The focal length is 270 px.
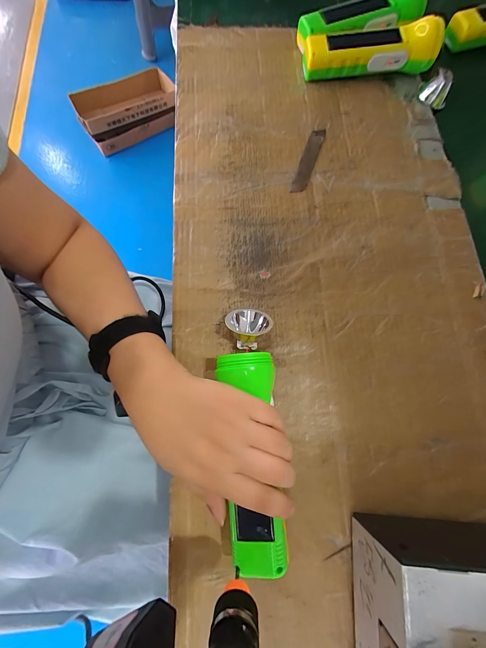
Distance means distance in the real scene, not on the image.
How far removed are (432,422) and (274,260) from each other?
0.22m

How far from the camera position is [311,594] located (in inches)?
8.80

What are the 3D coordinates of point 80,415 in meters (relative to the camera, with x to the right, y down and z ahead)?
(-0.173, 0.097, 0.293)

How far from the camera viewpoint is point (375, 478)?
0.25 m

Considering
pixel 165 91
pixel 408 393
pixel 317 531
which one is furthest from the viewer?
pixel 165 91

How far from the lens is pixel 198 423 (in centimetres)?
20.0

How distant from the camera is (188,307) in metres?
0.28

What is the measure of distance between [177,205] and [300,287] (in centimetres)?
17.2

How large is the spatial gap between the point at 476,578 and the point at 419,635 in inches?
1.84

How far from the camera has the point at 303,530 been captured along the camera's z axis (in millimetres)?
233

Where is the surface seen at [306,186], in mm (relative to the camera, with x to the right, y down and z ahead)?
(77, -165, 330)

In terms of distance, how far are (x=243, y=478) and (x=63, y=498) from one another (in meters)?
0.21

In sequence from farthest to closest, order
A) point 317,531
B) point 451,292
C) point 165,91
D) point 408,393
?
point 165,91
point 451,292
point 408,393
point 317,531

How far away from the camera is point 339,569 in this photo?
0.747 feet

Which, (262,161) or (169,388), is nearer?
(169,388)

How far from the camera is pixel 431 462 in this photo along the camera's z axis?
0.25 metres

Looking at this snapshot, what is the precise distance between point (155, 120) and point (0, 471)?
1.34 meters

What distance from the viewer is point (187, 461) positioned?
0.650ft

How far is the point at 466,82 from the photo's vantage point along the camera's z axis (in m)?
0.47

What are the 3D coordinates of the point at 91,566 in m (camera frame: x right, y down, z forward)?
(-0.152, 0.244, 0.275)

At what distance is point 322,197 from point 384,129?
0.15 meters

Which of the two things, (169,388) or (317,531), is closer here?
(169,388)

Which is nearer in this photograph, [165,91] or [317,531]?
[317,531]
